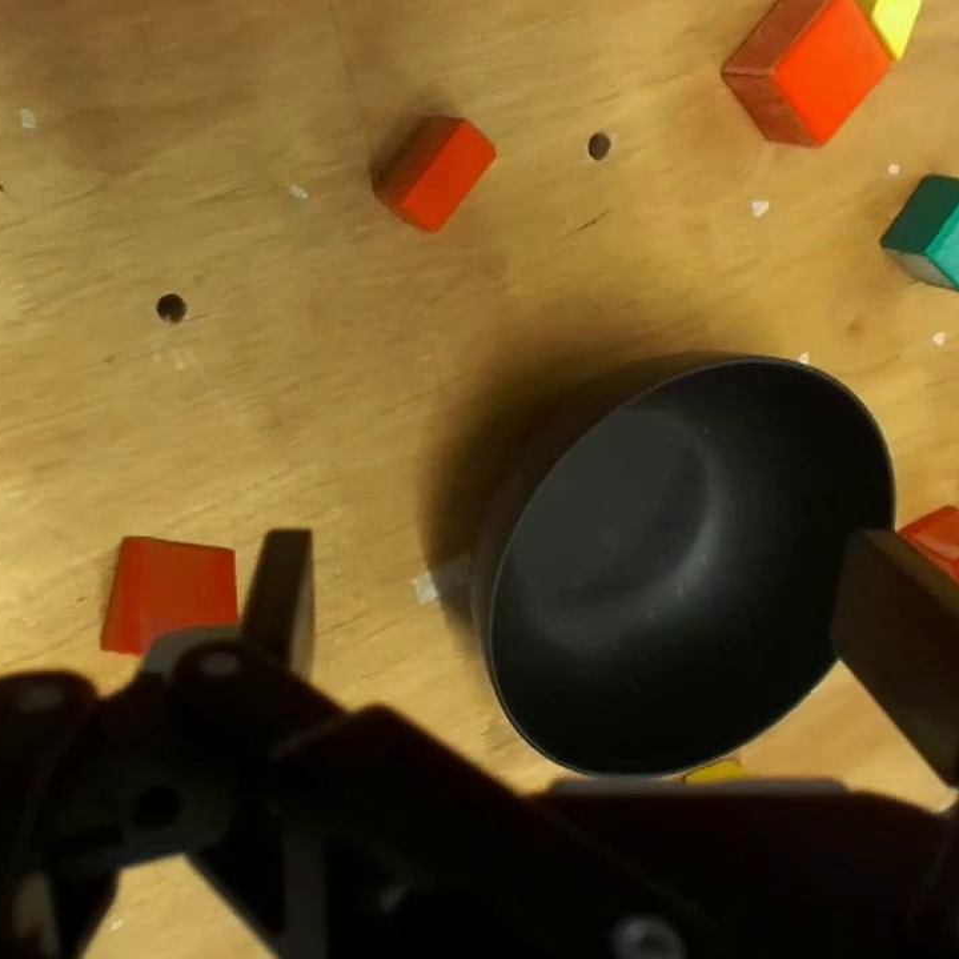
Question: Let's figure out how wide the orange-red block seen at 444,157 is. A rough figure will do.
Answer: Approx. 3cm.

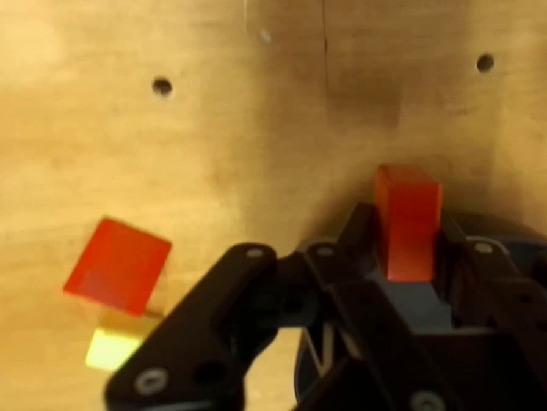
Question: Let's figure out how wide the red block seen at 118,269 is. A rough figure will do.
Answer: Approx. 4cm.

